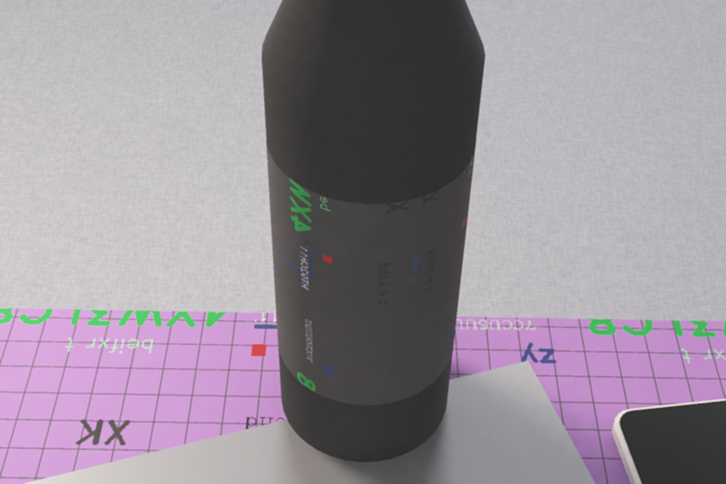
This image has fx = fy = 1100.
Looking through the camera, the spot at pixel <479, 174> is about 206cm away.
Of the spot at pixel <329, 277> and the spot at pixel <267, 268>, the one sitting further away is the spot at pixel <267, 268>.
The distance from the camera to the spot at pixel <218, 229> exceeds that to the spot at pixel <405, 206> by 157cm.
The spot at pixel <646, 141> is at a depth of 214cm.
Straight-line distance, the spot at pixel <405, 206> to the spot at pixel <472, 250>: 155cm.
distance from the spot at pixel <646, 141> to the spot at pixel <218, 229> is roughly 85cm
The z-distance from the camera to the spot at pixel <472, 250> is 191cm.
